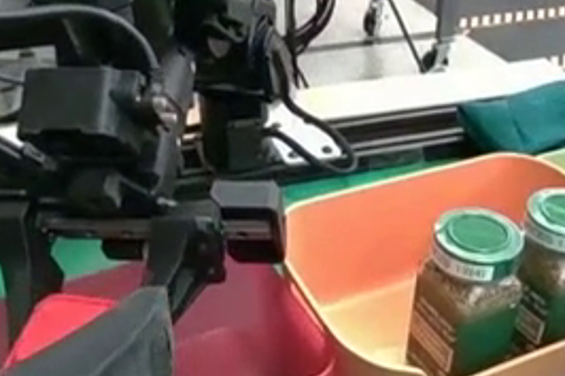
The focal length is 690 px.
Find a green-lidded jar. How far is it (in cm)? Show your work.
Pixel: (466, 300)
Endpoints: (417, 289), (517, 309)
Size in the image = √((517 − 417)² + (309 − 289)²) = 102 px
True size ≈ 5.2 cm
Distance from the camera = focal length × true size ÷ size in the image = 690 × 5.2 ÷ 102 = 35.2 cm
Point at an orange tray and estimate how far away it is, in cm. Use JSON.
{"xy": [362, 228], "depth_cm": 44.2}
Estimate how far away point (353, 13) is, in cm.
332.0
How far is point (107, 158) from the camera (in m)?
0.302
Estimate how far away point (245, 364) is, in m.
0.413
